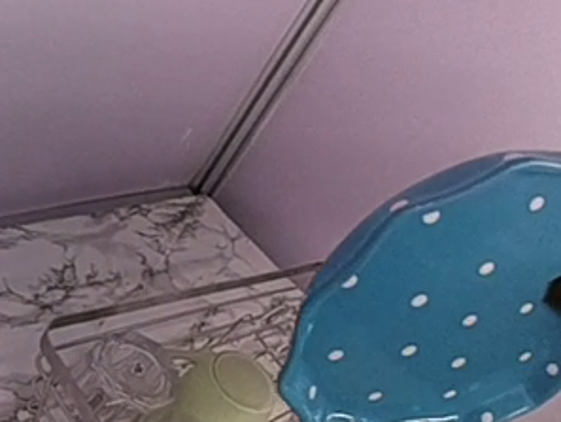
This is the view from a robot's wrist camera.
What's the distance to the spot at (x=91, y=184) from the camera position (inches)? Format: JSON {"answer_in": 30.0}
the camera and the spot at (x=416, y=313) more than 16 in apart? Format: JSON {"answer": false}
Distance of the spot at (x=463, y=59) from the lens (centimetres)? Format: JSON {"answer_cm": 78.5}
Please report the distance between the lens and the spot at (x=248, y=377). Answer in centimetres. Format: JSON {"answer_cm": 46.6}
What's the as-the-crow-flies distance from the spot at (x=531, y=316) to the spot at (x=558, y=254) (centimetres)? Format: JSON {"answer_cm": 4.2}
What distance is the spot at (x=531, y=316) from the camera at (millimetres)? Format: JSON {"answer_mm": 304}
